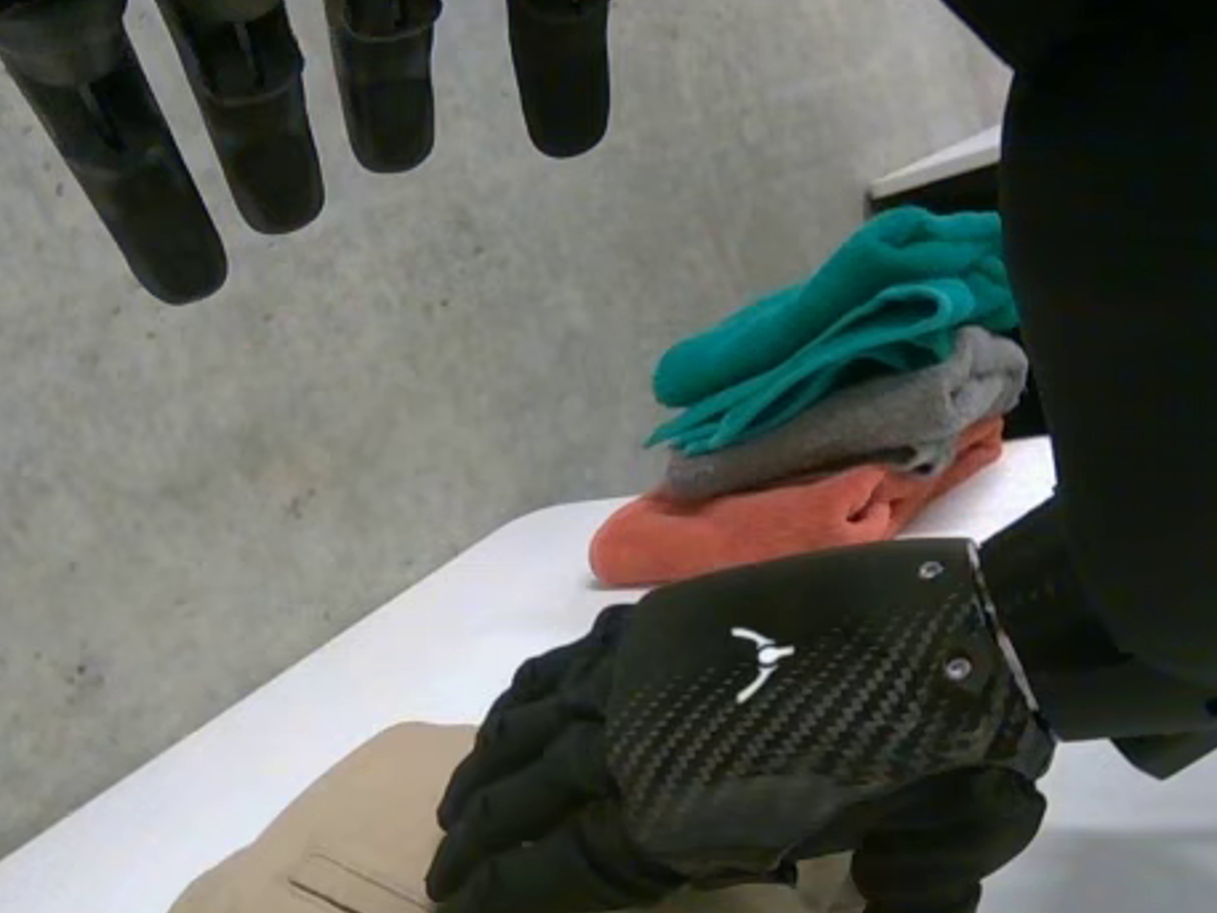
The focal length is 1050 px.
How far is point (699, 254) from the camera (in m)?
1.286
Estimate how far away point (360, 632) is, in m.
0.819
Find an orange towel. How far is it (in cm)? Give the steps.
Pixel: (659, 539)
Endpoints: (589, 555), (982, 469)
Size in pixels = sqrt((982 - 589)^2 + (555 - 469)^2) = 402 px
Real size: about 25.6 cm
Depth = focal length * real size / size in pixels = 1050 * 25.6 / 402 = 66.9 cm
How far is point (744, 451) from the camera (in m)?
0.631
